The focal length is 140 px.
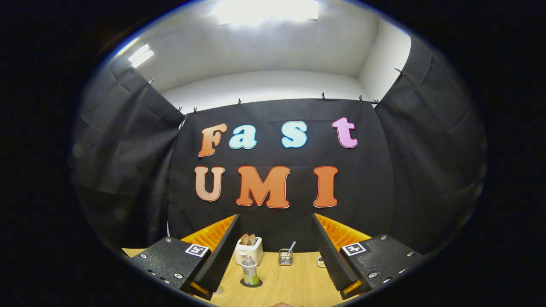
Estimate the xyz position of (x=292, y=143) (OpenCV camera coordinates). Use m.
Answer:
(0.104, -0.115, 0.926)

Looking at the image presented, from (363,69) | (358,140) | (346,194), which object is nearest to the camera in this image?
(346,194)

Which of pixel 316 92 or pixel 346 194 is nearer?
pixel 346 194

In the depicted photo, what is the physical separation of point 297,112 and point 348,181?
0.695 metres

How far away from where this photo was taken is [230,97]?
183.0cm

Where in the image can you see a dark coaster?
[259, 283]

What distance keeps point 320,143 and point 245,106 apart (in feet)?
2.552

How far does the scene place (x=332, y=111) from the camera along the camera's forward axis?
3.351ft

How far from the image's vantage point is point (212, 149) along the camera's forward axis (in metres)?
1.029

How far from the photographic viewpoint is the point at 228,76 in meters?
2.059

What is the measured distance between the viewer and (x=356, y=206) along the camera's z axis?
715 mm

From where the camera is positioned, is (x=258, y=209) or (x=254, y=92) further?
(x=254, y=92)

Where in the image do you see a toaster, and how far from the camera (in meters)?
(248,249), 0.512 meters

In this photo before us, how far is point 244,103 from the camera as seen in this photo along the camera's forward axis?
1207 millimetres

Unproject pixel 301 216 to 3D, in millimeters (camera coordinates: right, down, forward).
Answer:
(147, 387, 750)

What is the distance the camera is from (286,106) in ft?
3.589

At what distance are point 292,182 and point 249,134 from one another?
20.05 inches

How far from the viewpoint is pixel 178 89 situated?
2143mm

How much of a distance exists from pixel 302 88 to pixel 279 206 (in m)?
1.878

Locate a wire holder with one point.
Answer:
[285,256]
